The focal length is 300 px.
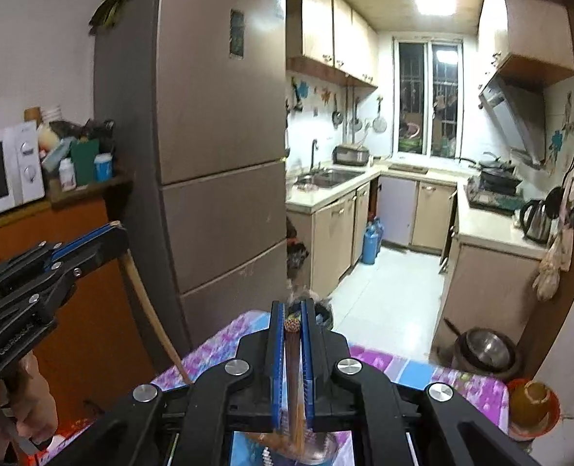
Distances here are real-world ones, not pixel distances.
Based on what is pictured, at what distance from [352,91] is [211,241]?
109.48 inches

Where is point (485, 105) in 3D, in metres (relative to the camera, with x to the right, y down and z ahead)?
(1.958, -1.260, 2.279)

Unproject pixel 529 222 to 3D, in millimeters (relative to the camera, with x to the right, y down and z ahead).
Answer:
(1222, -49, 1142)

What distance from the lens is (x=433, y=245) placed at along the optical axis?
2.704 meters

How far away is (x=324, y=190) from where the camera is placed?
6.476ft

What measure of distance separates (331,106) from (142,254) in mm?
2476

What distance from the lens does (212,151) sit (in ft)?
2.823

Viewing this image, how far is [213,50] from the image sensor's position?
749 millimetres

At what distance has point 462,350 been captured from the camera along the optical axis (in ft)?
3.816

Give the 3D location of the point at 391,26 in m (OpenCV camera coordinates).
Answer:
(1.079, -2.142, 2.432)

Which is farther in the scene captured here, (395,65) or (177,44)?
(395,65)

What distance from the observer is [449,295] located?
135.9cm

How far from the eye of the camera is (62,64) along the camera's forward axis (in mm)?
806

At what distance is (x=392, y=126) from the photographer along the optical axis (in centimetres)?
297.4

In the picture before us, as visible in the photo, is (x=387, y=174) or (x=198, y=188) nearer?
(x=198, y=188)

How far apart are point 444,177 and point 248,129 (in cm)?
225.9

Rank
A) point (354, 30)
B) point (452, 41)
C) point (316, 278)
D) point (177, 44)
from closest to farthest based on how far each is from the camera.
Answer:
point (177, 44), point (316, 278), point (354, 30), point (452, 41)

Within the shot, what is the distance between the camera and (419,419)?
65 millimetres

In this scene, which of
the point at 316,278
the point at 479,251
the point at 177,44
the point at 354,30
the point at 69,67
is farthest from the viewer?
the point at 354,30

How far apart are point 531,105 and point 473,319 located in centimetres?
135.6

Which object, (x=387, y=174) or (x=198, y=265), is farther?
(x=387, y=174)

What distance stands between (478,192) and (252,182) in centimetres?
146.3

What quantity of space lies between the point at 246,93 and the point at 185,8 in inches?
14.25
